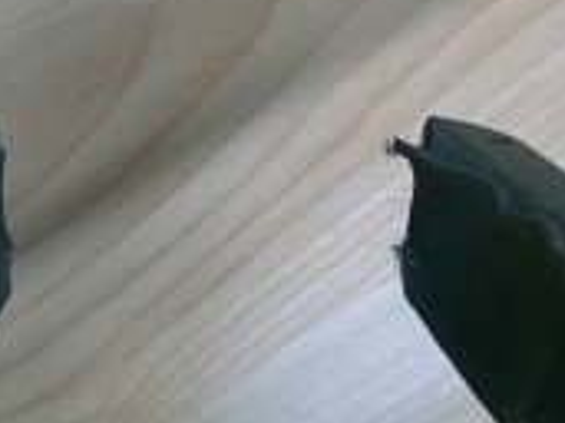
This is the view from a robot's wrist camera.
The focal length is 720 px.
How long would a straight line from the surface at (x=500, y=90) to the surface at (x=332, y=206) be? 2.0 inches
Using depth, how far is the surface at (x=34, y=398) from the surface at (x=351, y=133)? 3.8 inches
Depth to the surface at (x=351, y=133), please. 6.9 inches
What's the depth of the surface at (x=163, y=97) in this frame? 6.5 inches
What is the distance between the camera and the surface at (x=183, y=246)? 6.5 inches
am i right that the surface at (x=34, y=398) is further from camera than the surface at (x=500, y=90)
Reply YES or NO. NO
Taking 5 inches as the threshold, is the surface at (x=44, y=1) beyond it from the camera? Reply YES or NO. YES
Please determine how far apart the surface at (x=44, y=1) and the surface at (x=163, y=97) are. 1.4 inches
